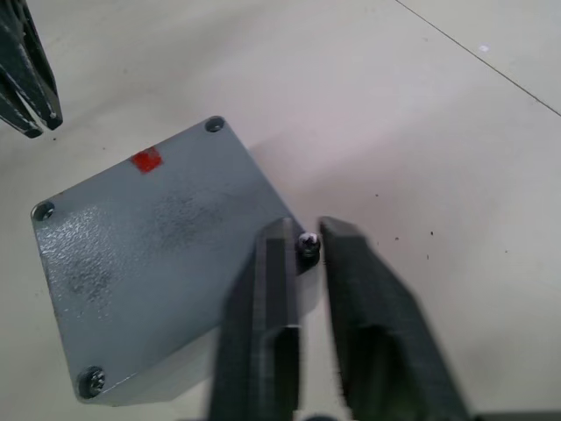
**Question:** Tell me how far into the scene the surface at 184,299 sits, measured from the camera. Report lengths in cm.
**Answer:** I'd say 10.0 centimeters.

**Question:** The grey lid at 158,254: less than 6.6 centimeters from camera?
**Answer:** no

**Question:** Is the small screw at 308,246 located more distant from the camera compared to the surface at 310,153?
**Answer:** no

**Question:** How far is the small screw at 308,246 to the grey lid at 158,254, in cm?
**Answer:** They're about 4.7 centimeters apart.

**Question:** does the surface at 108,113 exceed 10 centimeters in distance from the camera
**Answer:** yes

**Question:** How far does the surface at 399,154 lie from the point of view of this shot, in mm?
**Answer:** About 172 millimeters from the camera.

